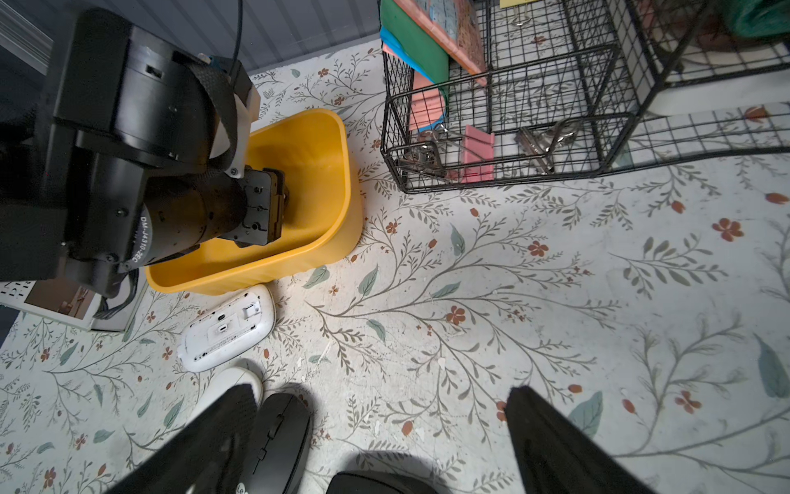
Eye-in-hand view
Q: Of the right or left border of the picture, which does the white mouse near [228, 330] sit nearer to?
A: Left
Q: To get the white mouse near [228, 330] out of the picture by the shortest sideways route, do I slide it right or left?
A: Left
